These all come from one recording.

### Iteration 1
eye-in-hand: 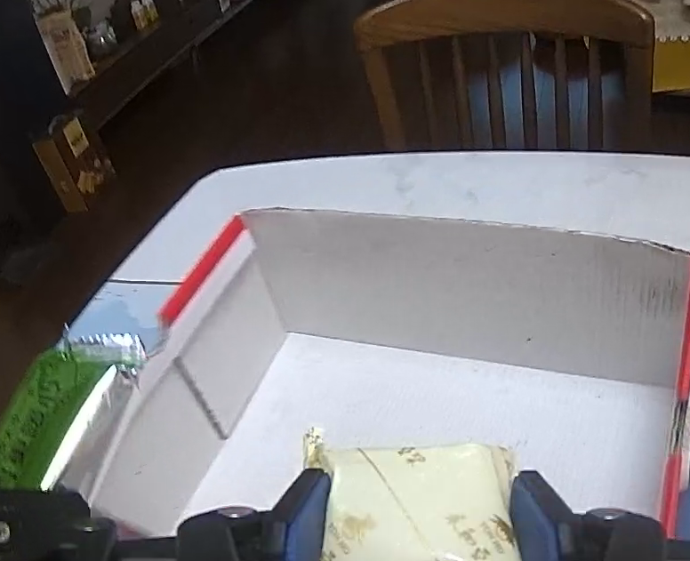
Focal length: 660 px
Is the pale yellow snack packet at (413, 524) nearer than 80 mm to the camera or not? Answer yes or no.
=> No
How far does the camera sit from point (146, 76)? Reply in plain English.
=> The depth is 2823 mm.
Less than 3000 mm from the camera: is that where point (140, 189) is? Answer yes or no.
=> Yes

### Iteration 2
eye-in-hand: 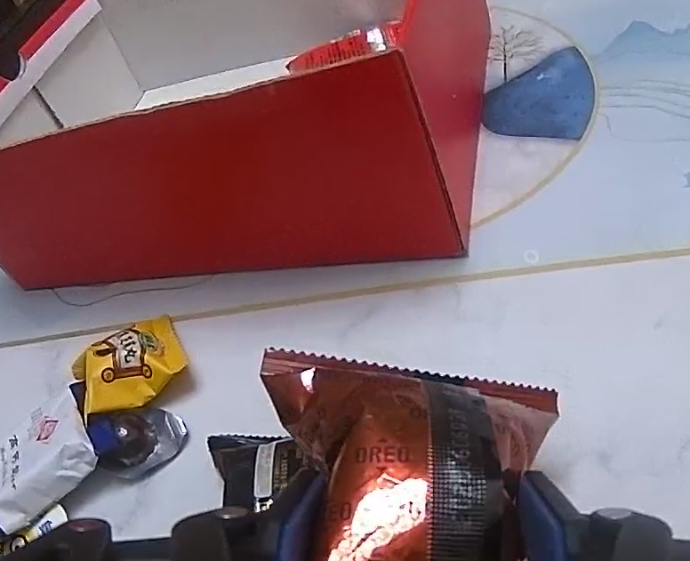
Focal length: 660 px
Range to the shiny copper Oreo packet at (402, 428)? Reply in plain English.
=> Estimated at 132 mm.
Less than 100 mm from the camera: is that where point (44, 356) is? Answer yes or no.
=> No

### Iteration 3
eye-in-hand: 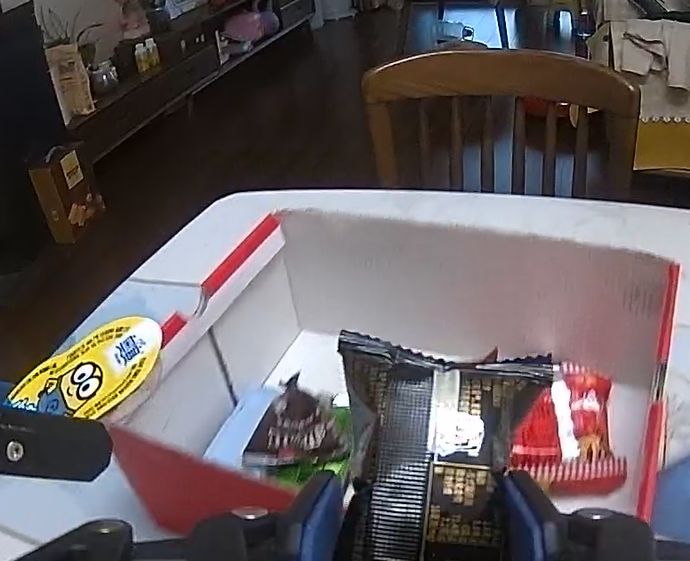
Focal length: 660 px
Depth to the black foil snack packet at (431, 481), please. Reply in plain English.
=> The camera is 128 mm from the black foil snack packet at (431, 481).
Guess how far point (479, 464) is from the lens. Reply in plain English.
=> Depth: 129 mm.
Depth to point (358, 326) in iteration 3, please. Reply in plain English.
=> About 505 mm from the camera.
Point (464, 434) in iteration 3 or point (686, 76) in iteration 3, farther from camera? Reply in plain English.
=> It would be point (686, 76) in iteration 3.
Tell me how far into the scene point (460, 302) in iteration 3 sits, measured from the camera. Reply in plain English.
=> Roughly 453 mm from the viewpoint.
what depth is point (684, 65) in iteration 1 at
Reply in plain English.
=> That's 1712 mm.
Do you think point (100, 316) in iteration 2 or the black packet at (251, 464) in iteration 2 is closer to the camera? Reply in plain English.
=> The black packet at (251, 464) in iteration 2 is in front.
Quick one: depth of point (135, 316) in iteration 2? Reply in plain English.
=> That's 339 mm.
